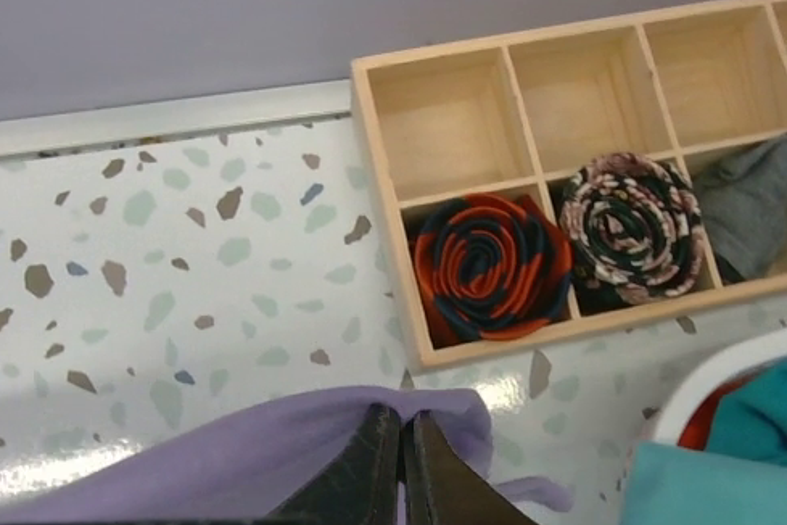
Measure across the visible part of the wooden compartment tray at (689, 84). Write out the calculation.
Real span ≈ 16.2 cm
Opposite edges: (622, 17), (675, 315)
Span in the image = √((675 - 622)² + (315 - 17)²) = 303 px
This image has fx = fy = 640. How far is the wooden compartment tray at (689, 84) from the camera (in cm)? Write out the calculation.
Distance from the camera = focal length × real span / span in the image = 640 × 16.2 / 303 = 34.2 cm
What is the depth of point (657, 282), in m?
0.306
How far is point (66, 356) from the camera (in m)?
0.336
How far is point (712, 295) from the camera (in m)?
0.312
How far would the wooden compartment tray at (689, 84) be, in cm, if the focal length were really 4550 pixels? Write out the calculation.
Distance from the camera = focal length × real span / span in the image = 4550 × 16.2 / 303 = 243.3 cm
